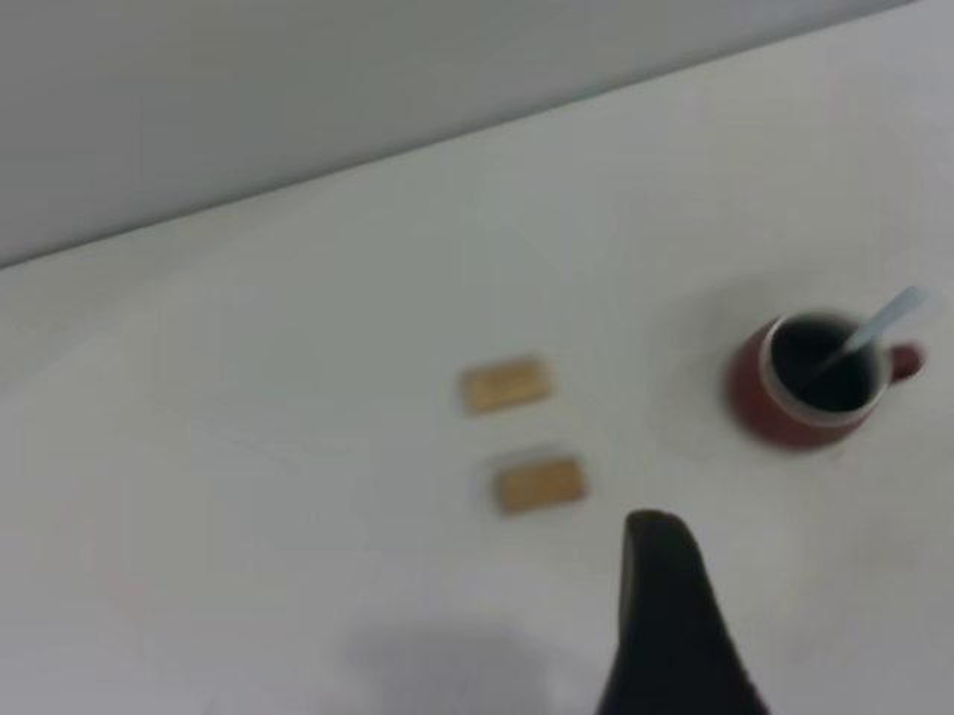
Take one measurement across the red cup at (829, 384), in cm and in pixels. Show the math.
Physical size: about 8.7 cm
Endpoints: (771, 321), (863, 421)
Size in the image = sqrt((863 - 771)^2 + (421 - 321)^2) = 136 px
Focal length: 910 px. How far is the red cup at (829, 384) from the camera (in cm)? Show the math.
Depth = focal length * physical size / size in the image = 910 * 8.7 / 136 = 58.2 cm
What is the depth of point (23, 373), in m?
0.710
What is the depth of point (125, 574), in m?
0.660
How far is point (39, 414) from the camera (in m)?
0.699
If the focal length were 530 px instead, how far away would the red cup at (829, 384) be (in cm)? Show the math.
Depth = focal length * physical size / size in the image = 530 * 8.7 / 136 = 33.9 cm
